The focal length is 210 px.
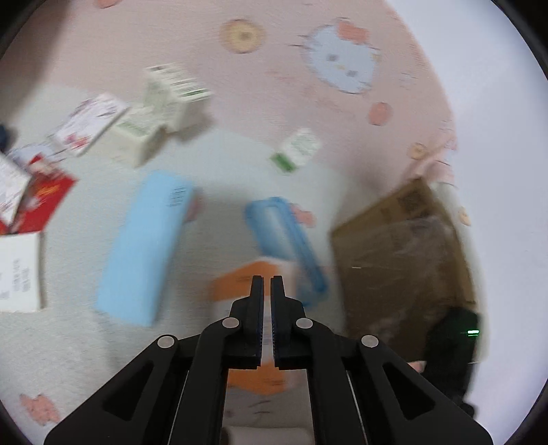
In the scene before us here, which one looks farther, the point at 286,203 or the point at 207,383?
the point at 286,203

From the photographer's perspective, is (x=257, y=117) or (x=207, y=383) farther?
(x=257, y=117)

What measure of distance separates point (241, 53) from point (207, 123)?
0.14 metres

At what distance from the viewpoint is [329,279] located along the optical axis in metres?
0.32

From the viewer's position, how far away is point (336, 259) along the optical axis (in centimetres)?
33.9

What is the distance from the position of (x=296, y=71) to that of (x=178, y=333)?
426 mm

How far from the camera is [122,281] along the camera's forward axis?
0.14 meters

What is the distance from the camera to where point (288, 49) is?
0.866 feet

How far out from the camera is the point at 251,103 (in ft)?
1.08

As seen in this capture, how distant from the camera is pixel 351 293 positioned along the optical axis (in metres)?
0.29

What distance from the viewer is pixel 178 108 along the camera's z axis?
0.615 feet

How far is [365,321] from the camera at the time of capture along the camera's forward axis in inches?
10.15

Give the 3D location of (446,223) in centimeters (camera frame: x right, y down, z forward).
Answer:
(21.1, -0.5, 19.0)

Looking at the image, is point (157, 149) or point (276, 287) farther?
point (157, 149)

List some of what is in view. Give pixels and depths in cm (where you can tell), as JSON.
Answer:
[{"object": "brown cardboard box", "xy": [400, 260], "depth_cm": 23.4}, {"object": "long light blue box", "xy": [143, 246], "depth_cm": 16.6}, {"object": "clear window", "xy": [284, 243]}]

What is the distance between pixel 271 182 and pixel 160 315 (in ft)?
0.84

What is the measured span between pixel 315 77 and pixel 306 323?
402 mm

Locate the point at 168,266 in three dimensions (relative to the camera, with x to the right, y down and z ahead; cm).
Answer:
(-10.6, 4.1, 19.6)
